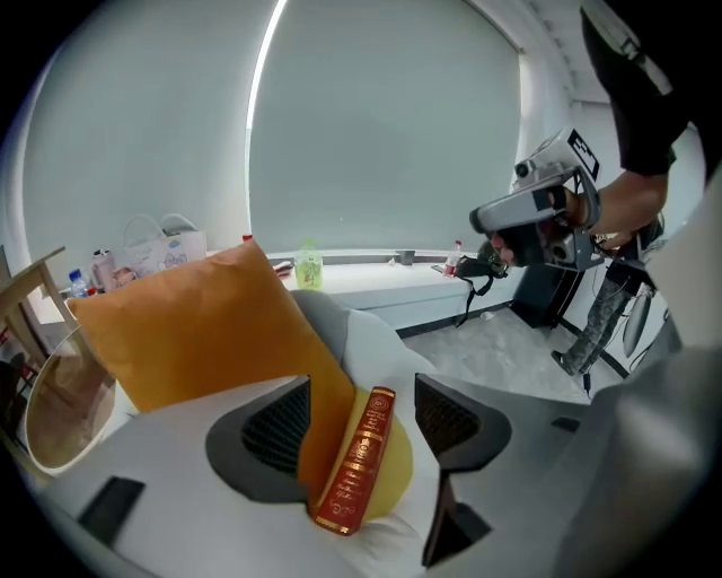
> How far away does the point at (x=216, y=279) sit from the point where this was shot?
23.5 centimetres
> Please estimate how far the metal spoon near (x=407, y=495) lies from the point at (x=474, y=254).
I'd need a view that shows the metal spoon, and this one doesn't.
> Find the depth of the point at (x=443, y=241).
101.1 centimetres
